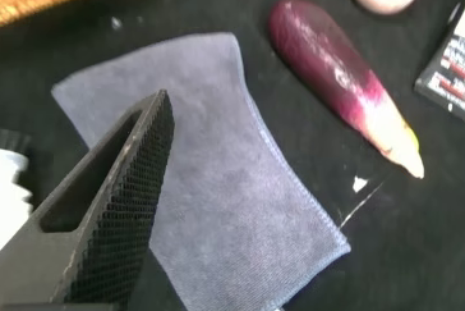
The overall length of the purple vegetable works out to 6.7 inches.
The purple vegetable measures 1.6 inches across.
Out of the purple vegetable and the grey towel, closest to the camera is the grey towel.
